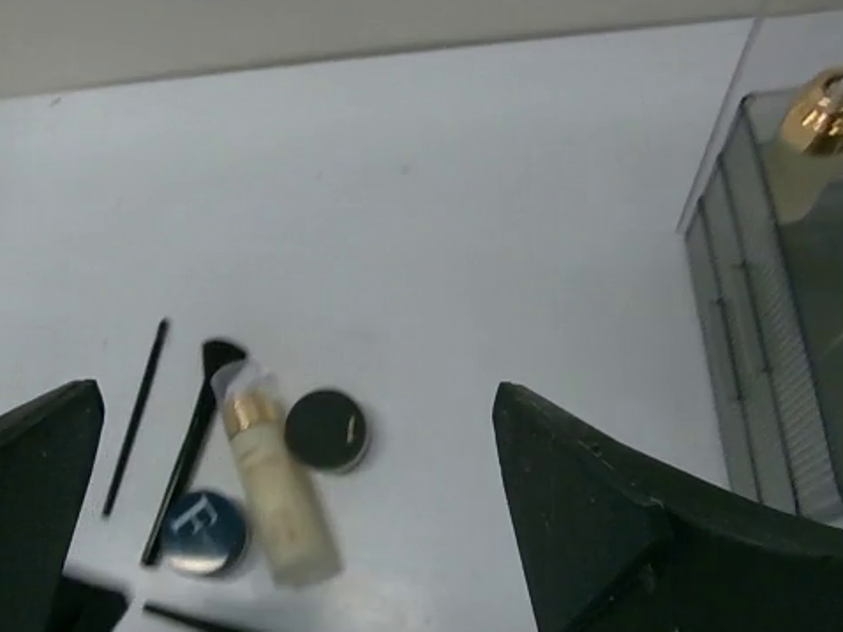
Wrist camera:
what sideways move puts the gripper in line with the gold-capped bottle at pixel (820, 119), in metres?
0.258 m to the right
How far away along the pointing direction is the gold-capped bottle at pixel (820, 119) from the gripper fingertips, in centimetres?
21.8 cm
